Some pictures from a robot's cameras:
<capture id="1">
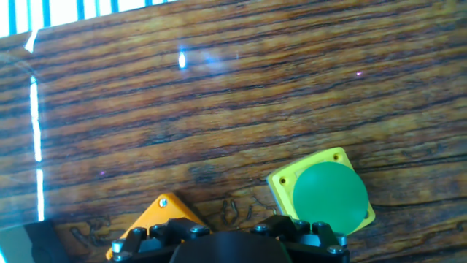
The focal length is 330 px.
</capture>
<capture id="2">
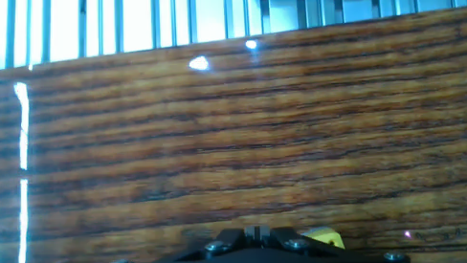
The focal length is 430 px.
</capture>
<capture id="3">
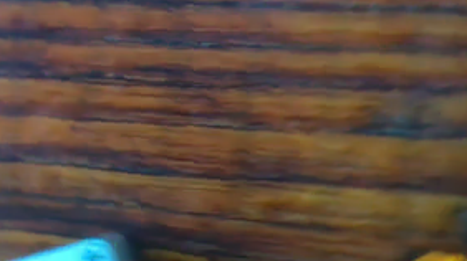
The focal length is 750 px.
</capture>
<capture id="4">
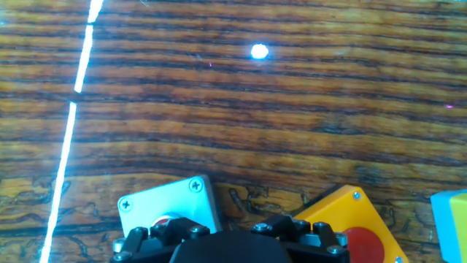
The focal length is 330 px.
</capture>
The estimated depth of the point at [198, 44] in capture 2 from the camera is 46 cm.
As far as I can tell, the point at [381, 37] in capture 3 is 38 cm from the camera.
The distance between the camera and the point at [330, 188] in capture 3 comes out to 37 cm.
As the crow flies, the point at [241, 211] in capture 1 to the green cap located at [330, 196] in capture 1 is 11 cm.
